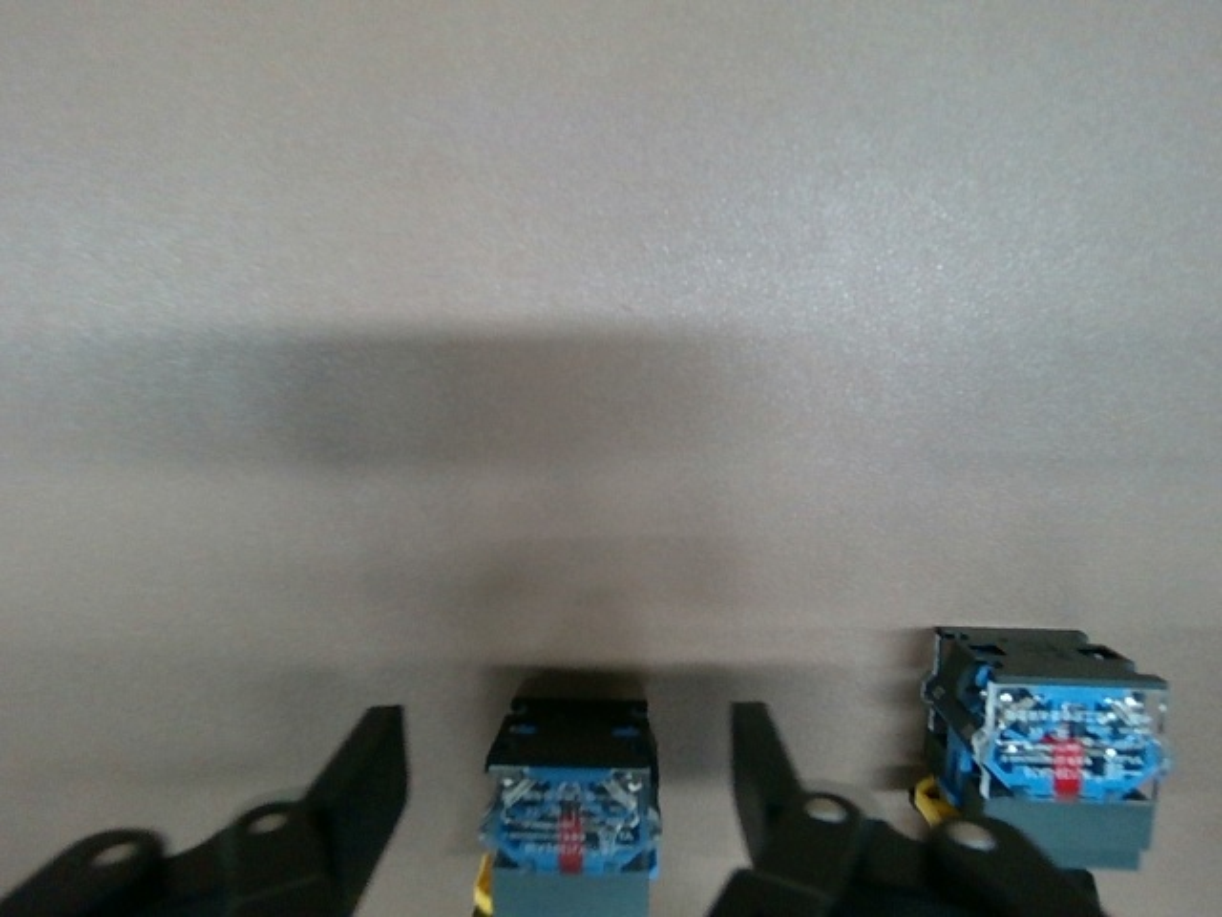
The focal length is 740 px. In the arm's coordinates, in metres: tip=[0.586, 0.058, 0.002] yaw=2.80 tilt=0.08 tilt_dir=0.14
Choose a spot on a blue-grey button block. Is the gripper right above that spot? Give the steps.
Blue-grey button block: pixel (575, 812)
Spot straight below the gripper: (566, 730)
Offset right in the picture ≈ 0.004 m
Offset up in the picture ≈ -0.006 m
Picture right, in the arm's axes = (cos(yaw), sin(yaw)) = (cos(2.80), sin(2.80)) = (-0.942, 0.335)
Picture up, in the arm's axes = (-sin(yaw), cos(yaw)) = (-0.335, -0.942)
Move = offset right × picture right + offset up × picture up = 0.004 × (-0.942, 0.335) + (-0.006) × (-0.335, -0.942) = (-0.002, 0.007) m
New position = tip + move = (0.586, 0.058) + (-0.002, 0.007) = (0.584, 0.065) m
Distance to move = √((-0.002)² + 0.007²) = 0.007 m
Lined up (within 0.02 m)? 0.007 < 0.02, so yes
